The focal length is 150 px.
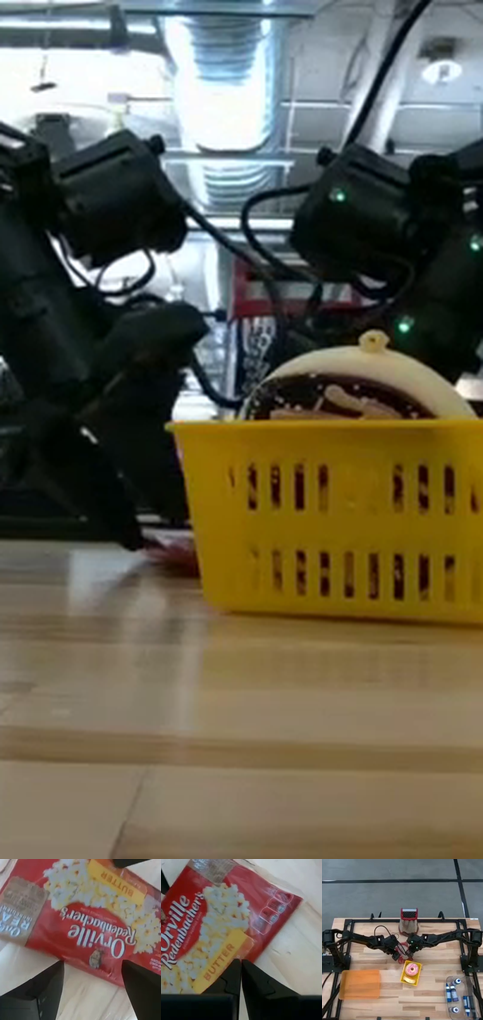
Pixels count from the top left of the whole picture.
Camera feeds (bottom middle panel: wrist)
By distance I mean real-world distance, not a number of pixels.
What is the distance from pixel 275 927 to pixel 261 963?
0.03m

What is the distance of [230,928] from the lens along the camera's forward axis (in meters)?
0.11

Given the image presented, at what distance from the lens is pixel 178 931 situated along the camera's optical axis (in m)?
0.11

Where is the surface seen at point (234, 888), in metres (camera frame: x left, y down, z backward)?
(0.005, -0.039, -0.113)

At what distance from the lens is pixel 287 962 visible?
124 mm

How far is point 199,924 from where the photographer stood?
0.11 m

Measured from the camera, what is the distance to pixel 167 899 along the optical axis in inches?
4.58

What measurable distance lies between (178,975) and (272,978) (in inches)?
3.01

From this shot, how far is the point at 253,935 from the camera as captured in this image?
0.11m

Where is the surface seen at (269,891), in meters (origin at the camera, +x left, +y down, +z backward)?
(-0.021, -0.037, -0.114)

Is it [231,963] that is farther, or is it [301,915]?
[301,915]

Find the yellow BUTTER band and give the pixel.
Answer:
[218, 959]

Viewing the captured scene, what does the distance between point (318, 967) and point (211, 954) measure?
0.279 ft

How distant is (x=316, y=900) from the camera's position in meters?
0.13

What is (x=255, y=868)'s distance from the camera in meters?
0.14

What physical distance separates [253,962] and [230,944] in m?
0.03

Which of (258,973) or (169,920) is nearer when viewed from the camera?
(258,973)
